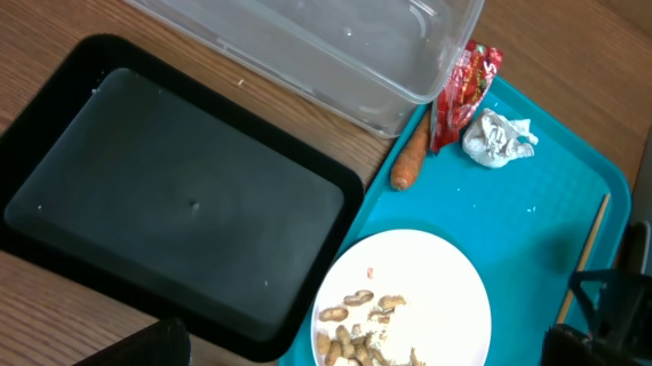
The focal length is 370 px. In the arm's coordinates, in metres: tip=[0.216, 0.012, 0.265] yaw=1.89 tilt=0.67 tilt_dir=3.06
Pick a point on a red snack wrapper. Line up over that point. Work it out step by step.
Red snack wrapper: pixel (455, 104)
Going straight down, the gripper lands at: (280, 283)
Error right in the image ≈ 0.175 m
Error up in the image ≈ 0.192 m
Image right, in the arm's axes = (cos(yaw), sin(yaw)) = (cos(1.89), sin(1.89)) = (-0.314, 0.949)
Image up, in the arm's axes = (-sin(yaw), cos(yaw)) = (-0.949, -0.314)
Move = error right · image right + error up · image up = 0.175 · (-0.314, 0.949) + 0.192 · (-0.949, -0.314) = (-0.237, 0.106) m
New position = tip + move = (0.216, 0.012) + (-0.237, 0.106) = (-0.021, 0.118) m
Distance to move = √((-0.237)² + 0.106²) = 0.260 m
Already lined up (within 0.02 m)? 0.260 ≥ 0.02, so no
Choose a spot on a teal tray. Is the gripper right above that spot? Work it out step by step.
Teal tray: pixel (515, 212)
Going straight down, the gripper lands at: (280, 283)
Error right in the image ≈ 0.265 m
Error up in the image ≈ 0.082 m
Image right, in the arm's axes = (cos(yaw), sin(yaw)) = (cos(1.89), sin(1.89)) = (-0.314, 0.949)
Image up, in the arm's axes = (-sin(yaw), cos(yaw)) = (-0.949, -0.314)
Move = error right · image right + error up · image up = 0.265 · (-0.314, 0.949) + 0.082 · (-0.949, -0.314) = (-0.161, 0.226) m
New position = tip + move = (0.216, 0.012) + (-0.161, 0.226) = (0.055, 0.238) m
Distance to move = √((-0.161)² + 0.226²) = 0.277 m
Lined up (within 0.02 m)? 0.277 ≥ 0.02, so no
